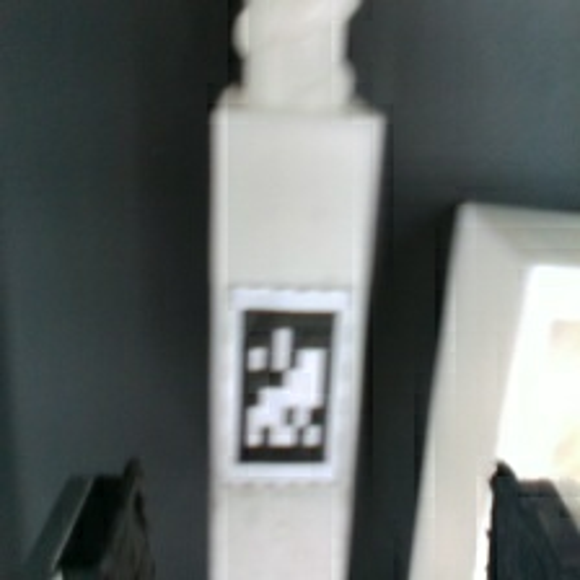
- In this picture, how far from the camera is the surface at (x=451, y=280)? I need it in mm.
- Approx. 113mm
- In this picture, how far from the camera is the surface at (x=167, y=45)? I need it in mm.
- Approx. 95mm
- In this picture, how far from the camera is the surface at (x=265, y=211)? I need it in mm.
- Approx. 75mm
- In this picture, how far from the camera is the surface at (x=73, y=299)? I need it in mm.
- Approx. 106mm
